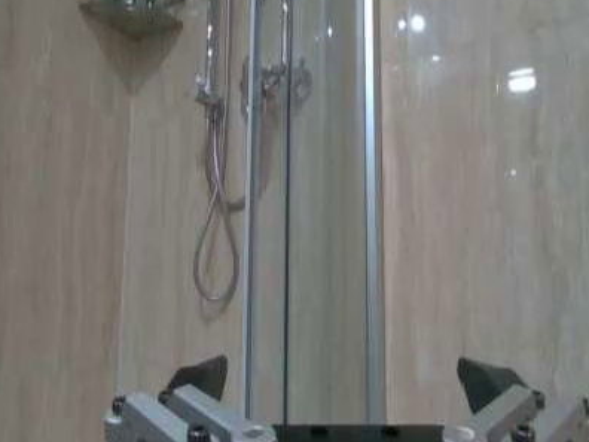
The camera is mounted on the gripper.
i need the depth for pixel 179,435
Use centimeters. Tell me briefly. Pixel 179,435 lies at roughly 14.2 centimeters from the camera.
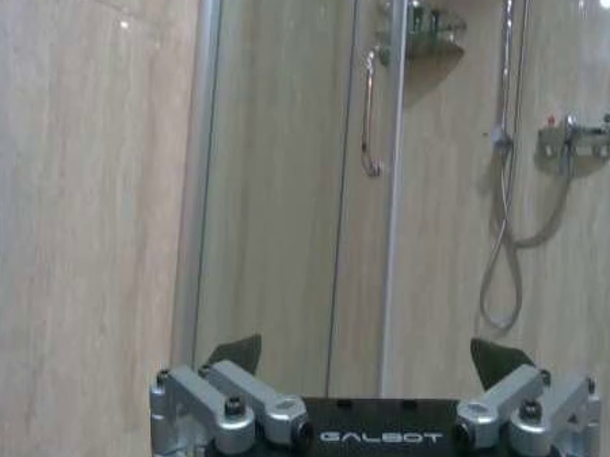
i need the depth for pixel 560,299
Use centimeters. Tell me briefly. Pixel 560,299 lies at roughly 115.9 centimeters from the camera.
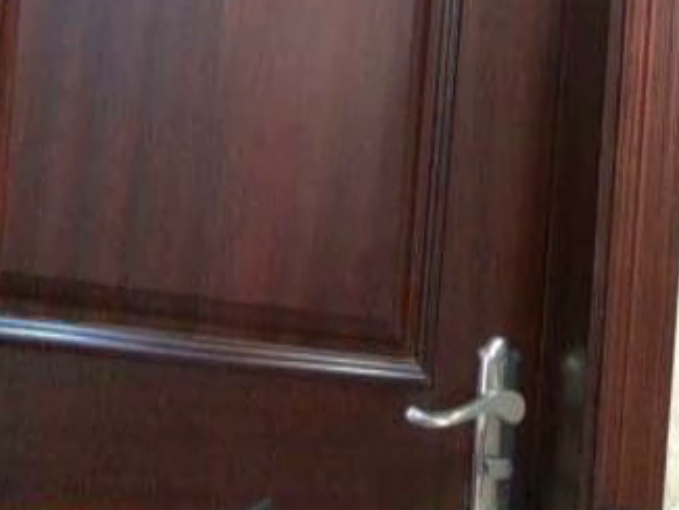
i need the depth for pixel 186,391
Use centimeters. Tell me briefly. Pixel 186,391 lies at roughly 63.5 centimeters from the camera.
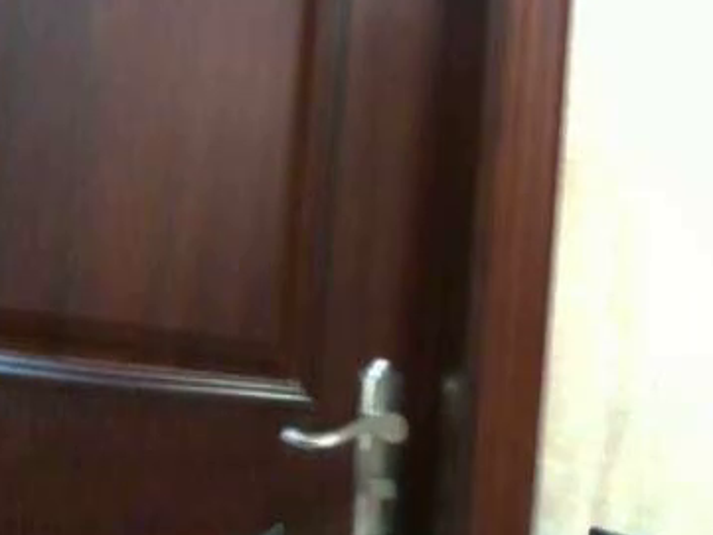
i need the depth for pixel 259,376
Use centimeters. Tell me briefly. Pixel 259,376 lies at roughly 62.1 centimeters from the camera.
